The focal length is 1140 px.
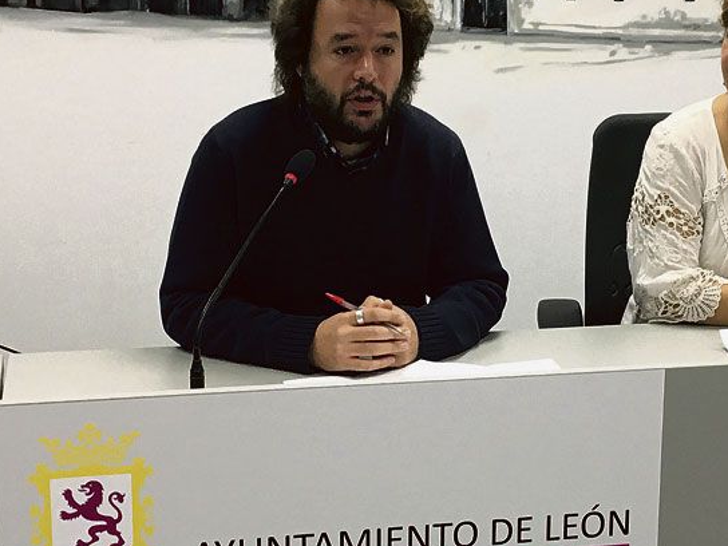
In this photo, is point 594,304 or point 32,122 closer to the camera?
point 594,304

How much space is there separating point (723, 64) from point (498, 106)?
4.34ft

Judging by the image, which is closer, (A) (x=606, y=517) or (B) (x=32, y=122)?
(A) (x=606, y=517)

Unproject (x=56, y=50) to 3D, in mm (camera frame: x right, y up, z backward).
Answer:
(-842, 618, -3259)

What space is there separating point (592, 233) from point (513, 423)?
108cm

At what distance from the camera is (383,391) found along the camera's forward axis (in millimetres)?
1388

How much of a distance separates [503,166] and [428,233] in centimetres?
150

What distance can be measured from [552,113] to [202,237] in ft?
5.85

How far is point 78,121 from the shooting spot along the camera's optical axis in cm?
328

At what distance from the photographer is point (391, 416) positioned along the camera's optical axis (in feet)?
4.56

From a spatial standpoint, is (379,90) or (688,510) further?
(379,90)

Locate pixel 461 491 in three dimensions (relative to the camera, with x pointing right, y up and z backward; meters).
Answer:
(0.12, -0.27, -1.40)

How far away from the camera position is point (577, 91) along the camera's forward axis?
3.34 meters

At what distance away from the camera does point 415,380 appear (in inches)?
54.9

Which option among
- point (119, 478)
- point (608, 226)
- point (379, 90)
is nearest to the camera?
point (119, 478)

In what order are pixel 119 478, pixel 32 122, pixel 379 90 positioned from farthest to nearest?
pixel 32 122 → pixel 379 90 → pixel 119 478

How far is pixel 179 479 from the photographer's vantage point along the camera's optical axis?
1364 mm

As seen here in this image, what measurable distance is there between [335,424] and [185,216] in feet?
1.90

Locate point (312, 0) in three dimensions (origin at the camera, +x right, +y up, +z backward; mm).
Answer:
(-85, 458, -1928)

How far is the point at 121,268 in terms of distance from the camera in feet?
11.2

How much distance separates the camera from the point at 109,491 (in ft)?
4.44

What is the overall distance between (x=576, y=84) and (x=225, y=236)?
1.79 m

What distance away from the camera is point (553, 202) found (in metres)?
3.41
